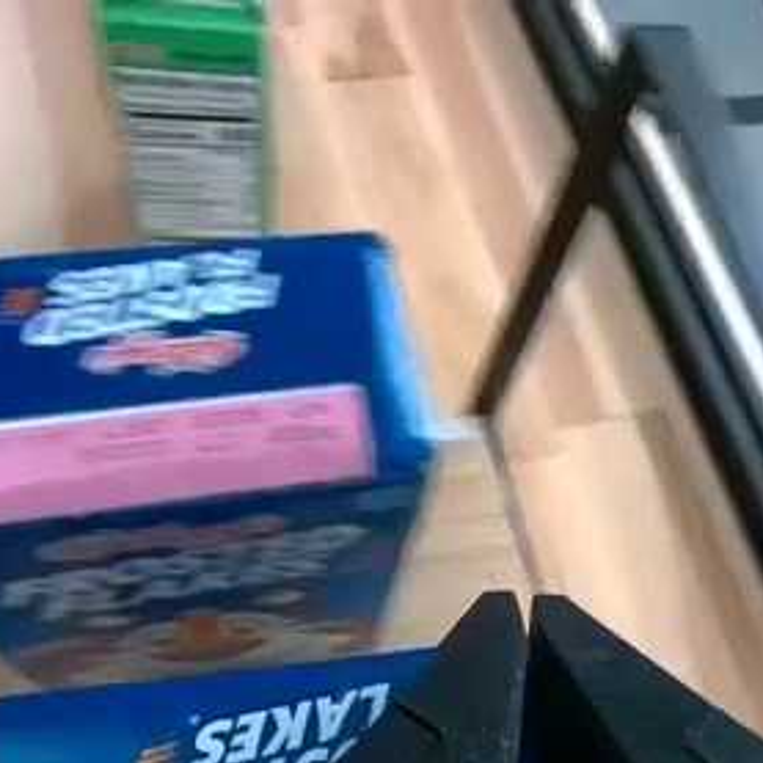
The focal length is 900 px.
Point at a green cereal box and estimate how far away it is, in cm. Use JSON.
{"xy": [180, 42], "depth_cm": 21.5}
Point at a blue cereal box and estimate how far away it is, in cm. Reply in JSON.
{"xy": [150, 444], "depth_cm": 11.4}
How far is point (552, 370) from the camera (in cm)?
33.3
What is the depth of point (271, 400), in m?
0.119
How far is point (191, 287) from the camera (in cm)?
12.5
